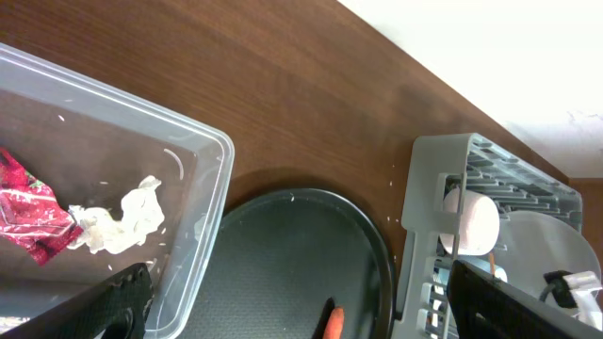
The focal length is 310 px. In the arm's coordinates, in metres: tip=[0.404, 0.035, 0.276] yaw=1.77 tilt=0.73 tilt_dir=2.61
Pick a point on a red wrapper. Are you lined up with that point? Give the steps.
Red wrapper: pixel (39, 226)
Where the gripper would land if it went straight down: (169, 212)
Gap right in the picture ≈ -0.110 m
Gap up in the picture ≈ -0.008 m
Picture right, in the arm's axes = (cos(yaw), sin(yaw)) = (cos(1.77), sin(1.77)) = (-0.198, 0.980)
Picture up, in the arm's axes = (-sin(yaw), cos(yaw)) = (-0.980, -0.198)
Move = gap right × picture right + gap up × picture up = -0.110 × (-0.198, 0.980) + (-0.008) × (-0.980, -0.198) = (0.030, -0.106) m
New position = tip + move = (0.404, 0.035) + (0.030, -0.106) = (0.434, -0.071) m
Length of the move = √(0.030² + (-0.106)²) = 0.110 m
Lined up (within 0.02 m)? 0.110 ≥ 0.02, so no
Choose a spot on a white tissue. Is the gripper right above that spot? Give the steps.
White tissue: pixel (107, 234)
Where the gripper would land if it went straight down: (169, 212)
Gap right in the picture ≈ -0.058 m
Gap up in the picture ≈ -0.019 m
Picture right, in the arm's axes = (cos(yaw), sin(yaw)) = (cos(1.77), sin(1.77)) = (-0.198, 0.980)
Picture up, in the arm's axes = (-sin(yaw), cos(yaw)) = (-0.980, -0.198)
Move = gap right × picture right + gap up × picture up = -0.058 × (-0.198, 0.980) + (-0.019) × (-0.980, -0.198) = (0.030, -0.053) m
New position = tip + move = (0.404, 0.035) + (0.030, -0.053) = (0.434, -0.018) m
Length of the move = √(0.030² + (-0.053)²) = 0.061 m
Lined up (within 0.02 m)? 0.061 ≥ 0.02, so no
